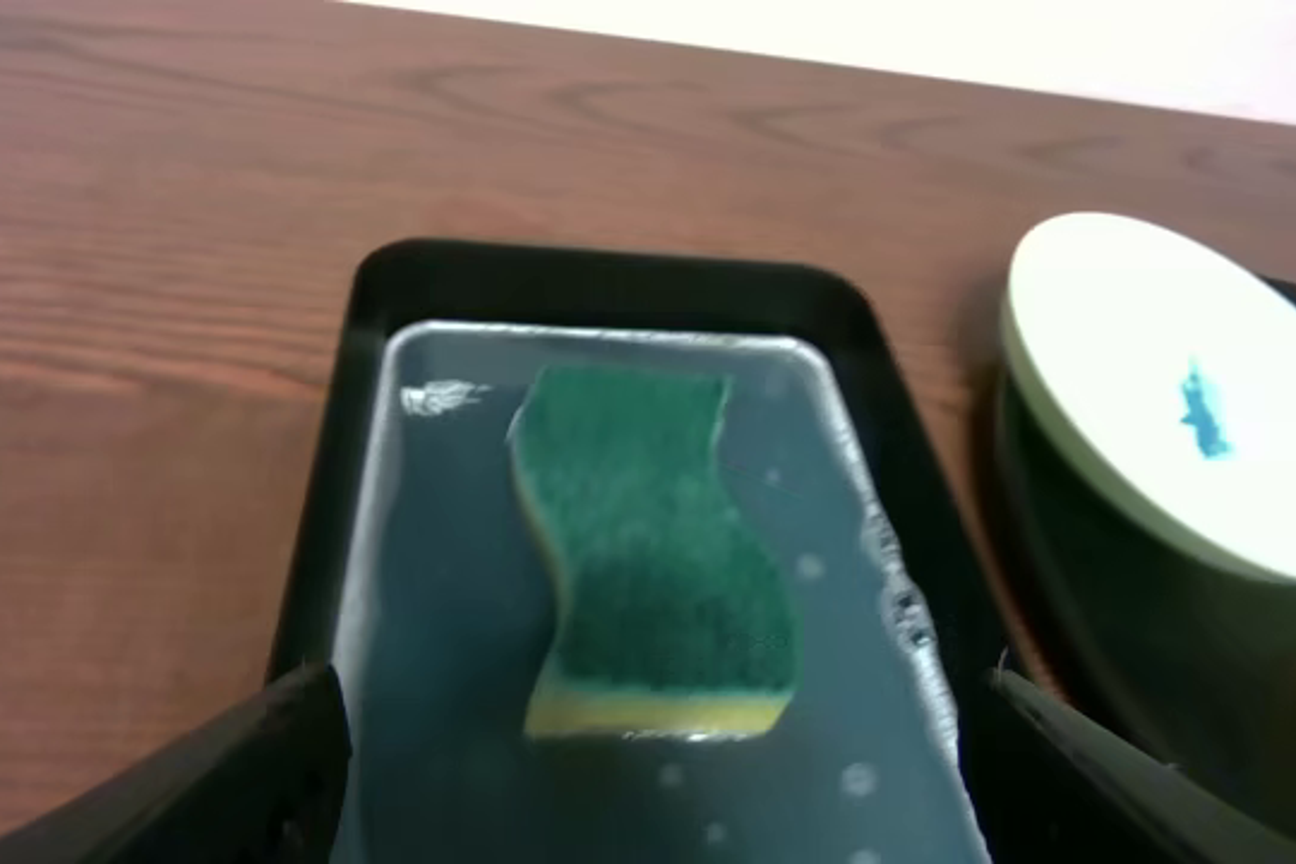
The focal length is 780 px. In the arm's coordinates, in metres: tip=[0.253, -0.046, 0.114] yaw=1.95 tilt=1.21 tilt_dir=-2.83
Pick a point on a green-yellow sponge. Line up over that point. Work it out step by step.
Green-yellow sponge: at (656, 550)
Spot straight below the gripper: below the picture
Gap right in the picture ≈ 0.017 m
Gap up in the picture ≈ 0.085 m
Picture right, in the arm's axes = (cos(yaw), sin(yaw)) = (cos(1.95), sin(1.95)) = (-0.370, 0.929)
Picture up, in the arm's axes = (-sin(yaw), cos(yaw)) = (-0.929, -0.370)
Move = gap right × picture right + gap up × picture up = 0.017 × (-0.370, 0.929) + 0.085 × (-0.929, -0.370) = (-0.085, -0.016) m
Target = tip + move = (0.253, -0.046) + (-0.085, -0.016) = (0.168, -0.062) m
Length of the move = √((-0.085)² + (-0.016)²) = 0.086 m
Lined up before the move (within 0.02 m)? 0.086 ≥ 0.02, so no
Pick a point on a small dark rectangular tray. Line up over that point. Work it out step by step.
Small dark rectangular tray: at (342, 483)
Spot straight below the gripper: below the picture
Gap right in the picture ≈ -0.078 m
Gap up in the picture ≈ 0.109 m
Picture right, in the arm's axes = (cos(yaw), sin(yaw)) = (cos(1.95), sin(1.95)) = (-0.370, 0.929)
Picture up, in the arm's axes = (-sin(yaw), cos(yaw)) = (-0.929, -0.370)
Move = gap right × picture right + gap up × picture up = -0.078 × (-0.370, 0.929) + 0.109 × (-0.929, -0.370) = (-0.072, -0.113) m
Target = tip + move = (0.253, -0.046) + (-0.072, -0.113) = (0.181, -0.159) m
Length of the move = √((-0.072)² + (-0.113)²) = 0.134 m
Lined up before the move (within 0.02 m)? 0.134 ≥ 0.02, so no
